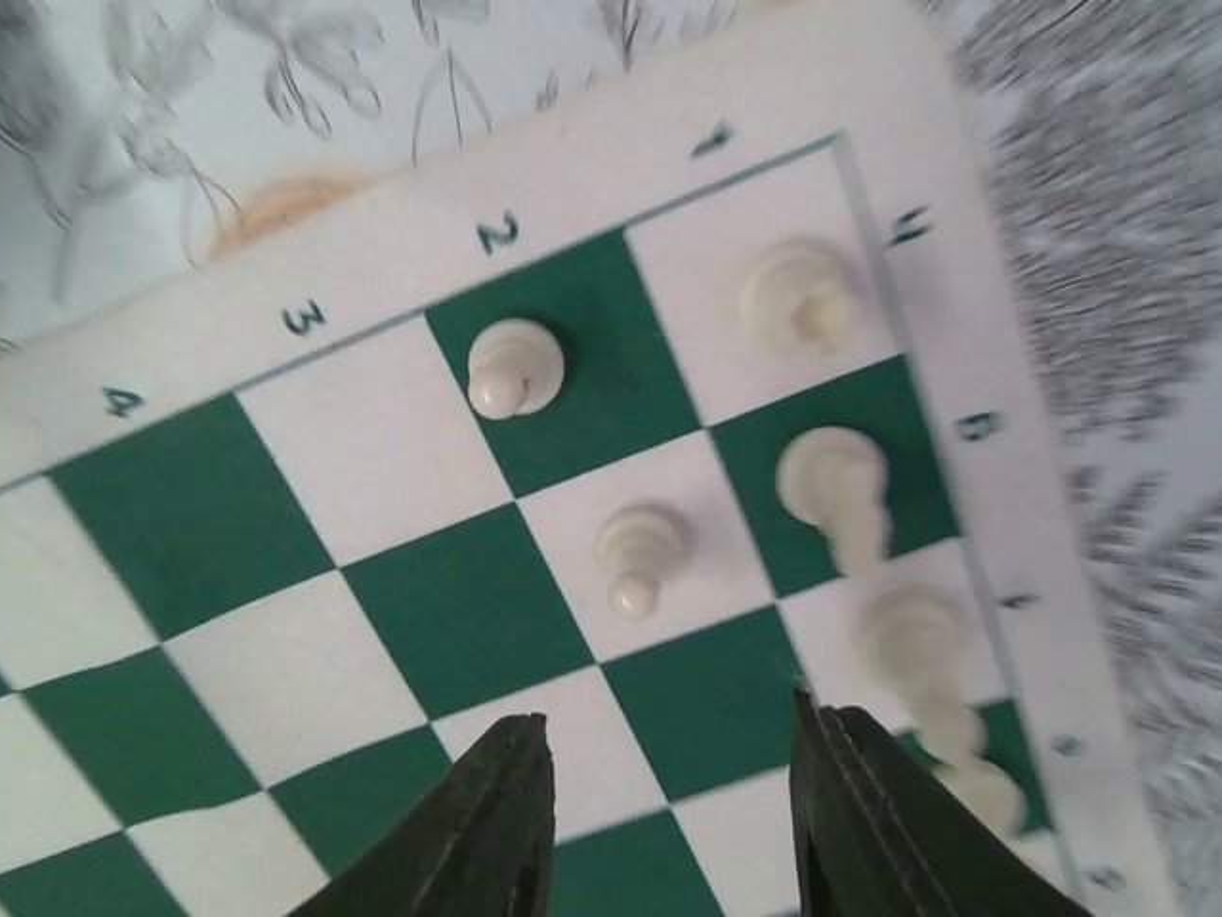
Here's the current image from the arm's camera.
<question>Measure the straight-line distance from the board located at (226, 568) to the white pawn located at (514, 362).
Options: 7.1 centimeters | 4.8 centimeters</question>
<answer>7.1 centimeters</answer>
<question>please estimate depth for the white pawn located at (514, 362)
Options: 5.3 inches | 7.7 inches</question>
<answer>5.3 inches</answer>
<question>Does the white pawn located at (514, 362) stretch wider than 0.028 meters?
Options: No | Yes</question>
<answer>No</answer>
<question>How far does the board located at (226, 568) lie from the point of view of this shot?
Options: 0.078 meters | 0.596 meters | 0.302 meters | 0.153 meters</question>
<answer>0.153 meters</answer>
